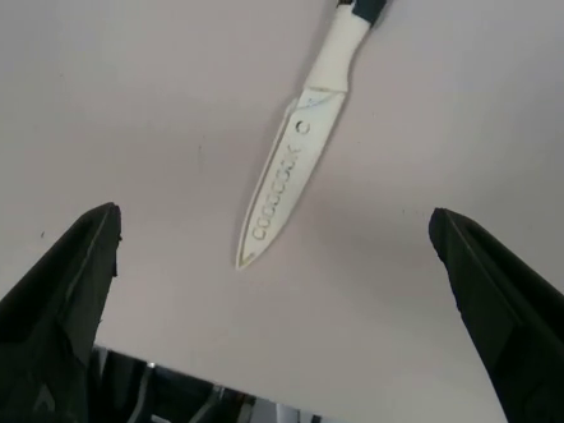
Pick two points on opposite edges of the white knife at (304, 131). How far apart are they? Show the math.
Actual size ≈ 2.9 cm
Edges: (282, 121), (326, 141)
Apparent size = √((326 − 282)² + (141 − 121)²) = 48 px
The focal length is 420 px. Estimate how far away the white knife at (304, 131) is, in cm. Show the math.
Distance from the camera = focal length × actual size / apparent size = 420 × 2.9 / 48 = 25.4 cm
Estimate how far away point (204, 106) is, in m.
0.26
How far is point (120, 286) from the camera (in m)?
0.27
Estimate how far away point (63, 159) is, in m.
0.28
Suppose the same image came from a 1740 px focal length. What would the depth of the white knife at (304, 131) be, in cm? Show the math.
Distance from the camera = focal length × actual size / apparent size = 1740 × 2.9 / 48 = 105.1 cm
